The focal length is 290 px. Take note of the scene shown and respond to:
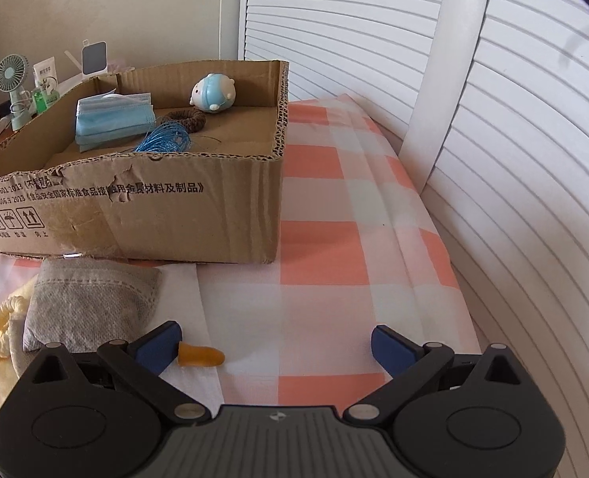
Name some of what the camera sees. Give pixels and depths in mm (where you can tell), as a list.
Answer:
- blue-and-white plush toy [212,92]: 279 mm
- blue tassel [162,139]: 209 mm
- brown hair tie [186,118]
- grey pouch [90,303]: 122 mm
- cardboard box [138,215]: 141 mm

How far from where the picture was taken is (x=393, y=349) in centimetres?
11.3

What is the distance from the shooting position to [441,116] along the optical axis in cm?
25.2

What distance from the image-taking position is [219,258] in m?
0.171

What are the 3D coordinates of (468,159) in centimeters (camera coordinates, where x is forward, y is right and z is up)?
(24.2, 16.8, 7.9)

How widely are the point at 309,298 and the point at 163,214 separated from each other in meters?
0.094

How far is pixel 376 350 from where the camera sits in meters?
0.134

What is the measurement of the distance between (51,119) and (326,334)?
0.334 metres

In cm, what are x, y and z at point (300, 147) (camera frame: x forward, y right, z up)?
(28.6, 0.7, 9.1)

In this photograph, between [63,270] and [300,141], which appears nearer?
[63,270]

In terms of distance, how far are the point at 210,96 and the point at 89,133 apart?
0.131m

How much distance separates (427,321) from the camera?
0.164m

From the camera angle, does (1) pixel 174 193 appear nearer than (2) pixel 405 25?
Yes

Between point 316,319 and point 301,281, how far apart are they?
2.7 cm

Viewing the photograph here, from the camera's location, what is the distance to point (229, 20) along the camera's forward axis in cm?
71.8

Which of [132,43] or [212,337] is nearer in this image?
[212,337]

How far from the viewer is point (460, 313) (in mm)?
170

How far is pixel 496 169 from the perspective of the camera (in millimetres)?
215
